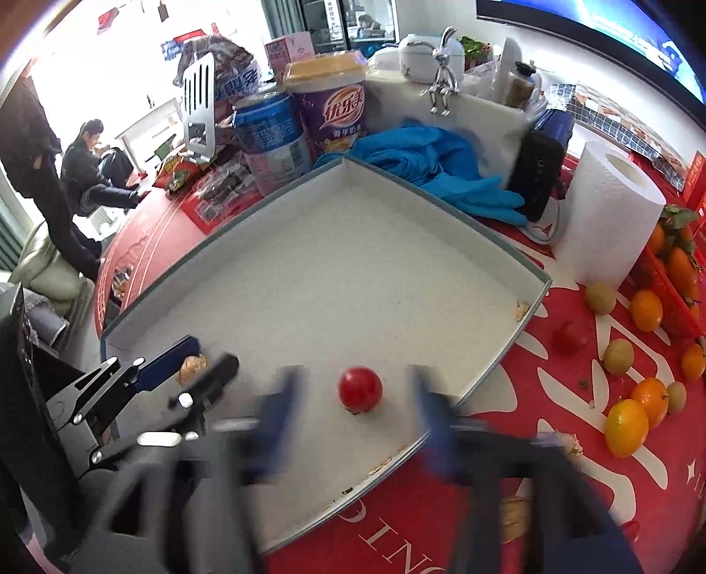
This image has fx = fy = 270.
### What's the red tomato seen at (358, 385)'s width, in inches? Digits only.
0.9

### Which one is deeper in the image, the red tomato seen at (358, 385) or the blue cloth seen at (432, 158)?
blue cloth

